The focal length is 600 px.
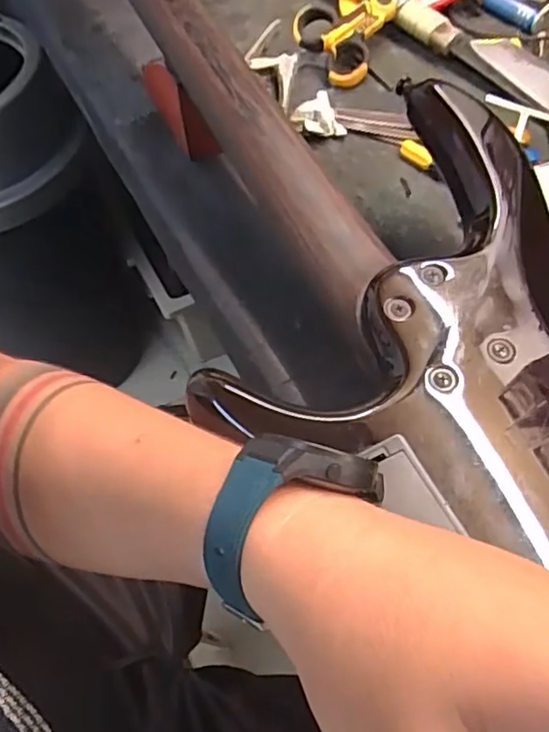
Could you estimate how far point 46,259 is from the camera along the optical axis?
1.187 m

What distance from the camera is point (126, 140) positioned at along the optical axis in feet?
1.896

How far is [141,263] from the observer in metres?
1.204

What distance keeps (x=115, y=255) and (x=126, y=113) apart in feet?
2.042

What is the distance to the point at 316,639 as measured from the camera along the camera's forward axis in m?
0.162

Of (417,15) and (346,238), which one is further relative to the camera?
(417,15)

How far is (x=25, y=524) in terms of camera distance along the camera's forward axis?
11.87 inches

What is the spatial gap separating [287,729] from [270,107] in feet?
1.519

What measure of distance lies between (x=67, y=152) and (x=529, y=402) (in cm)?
72.1

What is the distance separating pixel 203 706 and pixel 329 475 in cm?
34.3

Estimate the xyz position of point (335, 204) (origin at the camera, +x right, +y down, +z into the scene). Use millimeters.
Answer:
(43, -100, 413)

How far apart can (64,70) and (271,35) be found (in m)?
0.195

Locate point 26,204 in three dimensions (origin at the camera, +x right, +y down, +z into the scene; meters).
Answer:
(-0.329, -0.206, 0.920)

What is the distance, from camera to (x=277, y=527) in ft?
0.626

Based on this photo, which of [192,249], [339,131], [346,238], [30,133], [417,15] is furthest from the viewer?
[30,133]

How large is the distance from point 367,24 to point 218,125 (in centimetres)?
24.5

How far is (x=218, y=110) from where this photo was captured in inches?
17.99

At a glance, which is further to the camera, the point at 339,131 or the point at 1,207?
the point at 1,207

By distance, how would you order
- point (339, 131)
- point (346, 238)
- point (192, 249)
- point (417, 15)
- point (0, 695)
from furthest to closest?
point (417, 15), point (339, 131), point (192, 249), point (346, 238), point (0, 695)

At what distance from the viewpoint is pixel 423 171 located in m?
0.533

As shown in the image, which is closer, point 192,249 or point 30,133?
point 192,249

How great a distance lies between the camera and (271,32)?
0.639 metres

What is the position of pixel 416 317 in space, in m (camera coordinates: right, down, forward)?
(0.082, -0.025, 0.341)
